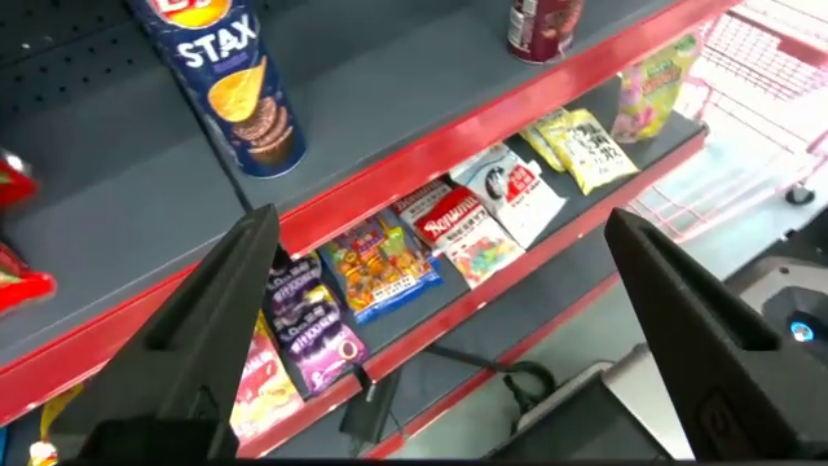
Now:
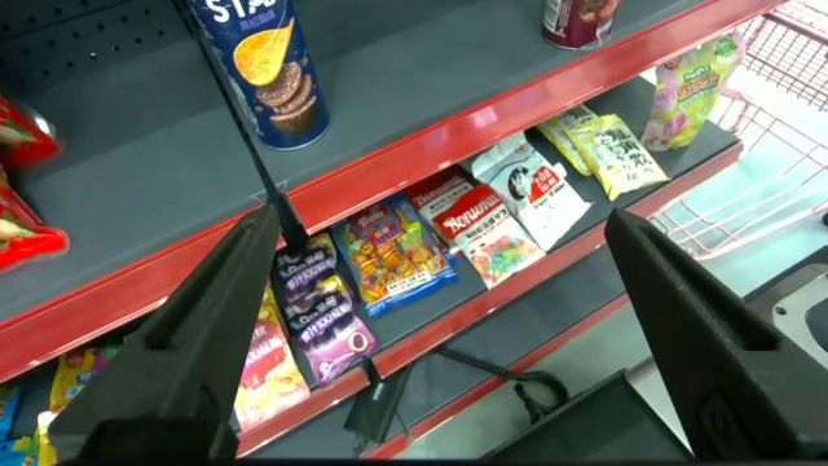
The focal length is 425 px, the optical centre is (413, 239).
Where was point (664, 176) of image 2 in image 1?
[634, 168]
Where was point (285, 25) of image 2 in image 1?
[257, 64]
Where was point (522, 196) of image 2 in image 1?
[499, 195]
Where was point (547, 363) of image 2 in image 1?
[534, 352]
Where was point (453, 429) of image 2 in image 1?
[446, 423]
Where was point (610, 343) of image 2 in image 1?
[591, 329]
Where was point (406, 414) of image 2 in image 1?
[400, 413]
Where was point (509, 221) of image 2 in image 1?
[488, 222]
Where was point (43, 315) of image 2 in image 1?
[36, 359]
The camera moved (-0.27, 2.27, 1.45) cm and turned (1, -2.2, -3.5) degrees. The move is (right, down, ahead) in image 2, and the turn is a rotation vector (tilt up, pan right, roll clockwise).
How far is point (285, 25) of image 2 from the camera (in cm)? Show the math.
In image 1: (257, 64)
Lens distortion: small
Corrected for the turn = (257, 64) rotated by (-1, 2.2, 3.5) degrees = (287, 66)
Parallax in y = 66 − 25 = 41 px
Pixels from centre = 66 − 239 = -173 px
Depth = (focal length × move down − pixels from centre × move ahead) / parallax = (425 × 2.27 − (-173) × 1.45) / 41 = (964.75 − (-250.85)) / 41 = 1215.6 / 41 = 29.6 cm
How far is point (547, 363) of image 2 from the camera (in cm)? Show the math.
In image 1: (534, 352)
Lens distortion: small
Corrected for the turn = (534, 352) rotated by (-1, 2.2, 3.5) degrees = (545, 369)
Parallax in y = 369 − 363 = 6 px, too small to triangulate
Depth ≈ 116.4 cm
